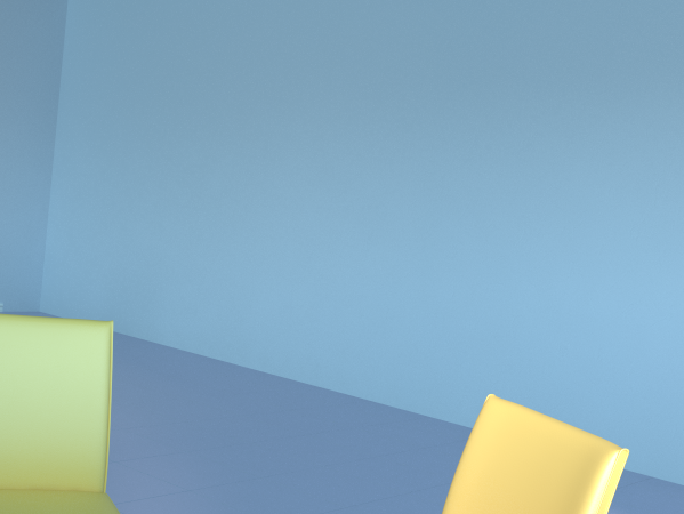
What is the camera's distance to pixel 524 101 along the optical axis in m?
5.02

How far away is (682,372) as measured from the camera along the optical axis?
14.3 ft

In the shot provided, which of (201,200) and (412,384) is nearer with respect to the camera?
(412,384)

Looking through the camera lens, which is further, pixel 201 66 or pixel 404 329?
pixel 201 66

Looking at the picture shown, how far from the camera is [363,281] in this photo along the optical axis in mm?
5509

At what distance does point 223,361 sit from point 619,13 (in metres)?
3.01

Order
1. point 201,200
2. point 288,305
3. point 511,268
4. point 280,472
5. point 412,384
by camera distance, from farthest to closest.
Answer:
point 201,200, point 288,305, point 412,384, point 511,268, point 280,472

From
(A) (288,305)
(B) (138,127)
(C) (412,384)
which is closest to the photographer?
(C) (412,384)

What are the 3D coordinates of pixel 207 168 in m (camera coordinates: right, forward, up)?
(-0.86, 6.39, 0.56)

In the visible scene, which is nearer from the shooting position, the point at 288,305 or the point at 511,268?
the point at 511,268

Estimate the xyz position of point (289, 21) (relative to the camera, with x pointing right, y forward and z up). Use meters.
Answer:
(-0.32, 6.06, 1.40)

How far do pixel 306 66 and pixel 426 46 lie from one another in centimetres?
81

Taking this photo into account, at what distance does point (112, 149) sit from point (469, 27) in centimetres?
291

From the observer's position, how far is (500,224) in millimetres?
4983

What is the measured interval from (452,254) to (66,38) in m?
3.88

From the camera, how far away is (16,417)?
1.90 m

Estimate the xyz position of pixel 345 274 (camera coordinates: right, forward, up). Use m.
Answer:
(0.02, 5.60, -0.10)

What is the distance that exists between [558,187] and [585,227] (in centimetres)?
24

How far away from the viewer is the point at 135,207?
6859mm

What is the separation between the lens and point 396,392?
5.33 metres

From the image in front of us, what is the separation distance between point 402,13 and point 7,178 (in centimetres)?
333

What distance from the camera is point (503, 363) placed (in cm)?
492

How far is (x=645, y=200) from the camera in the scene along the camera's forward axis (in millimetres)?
4579
